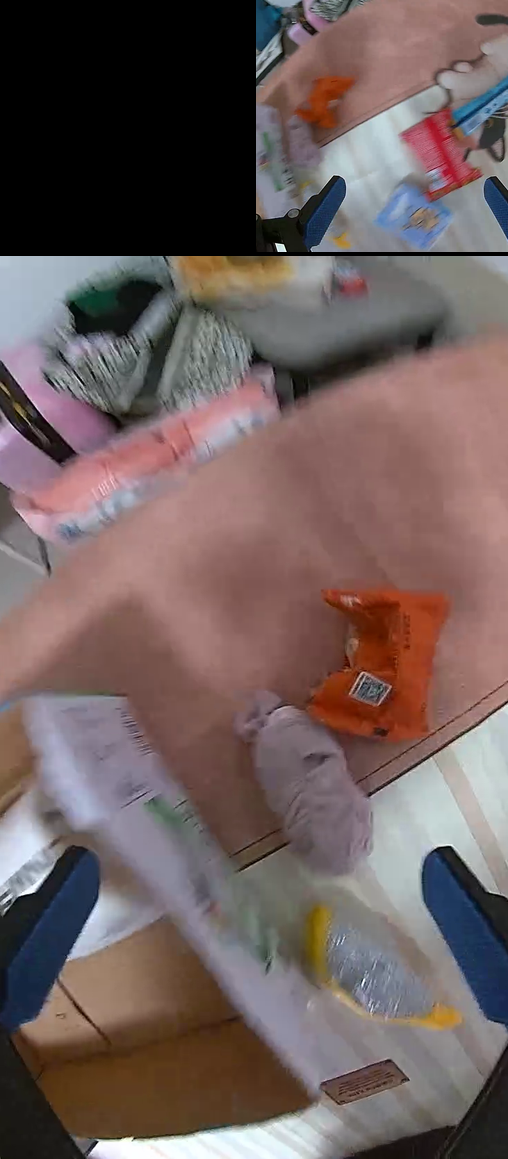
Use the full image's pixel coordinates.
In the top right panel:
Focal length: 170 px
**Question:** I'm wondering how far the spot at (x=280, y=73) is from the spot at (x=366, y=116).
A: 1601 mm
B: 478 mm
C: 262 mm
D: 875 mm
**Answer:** C

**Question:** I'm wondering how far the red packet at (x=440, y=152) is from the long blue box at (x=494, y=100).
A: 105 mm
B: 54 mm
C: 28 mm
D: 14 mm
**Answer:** A

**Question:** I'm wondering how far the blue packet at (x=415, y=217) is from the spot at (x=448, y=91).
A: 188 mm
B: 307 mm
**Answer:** A

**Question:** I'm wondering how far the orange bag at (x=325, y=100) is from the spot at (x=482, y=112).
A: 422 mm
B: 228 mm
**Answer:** B

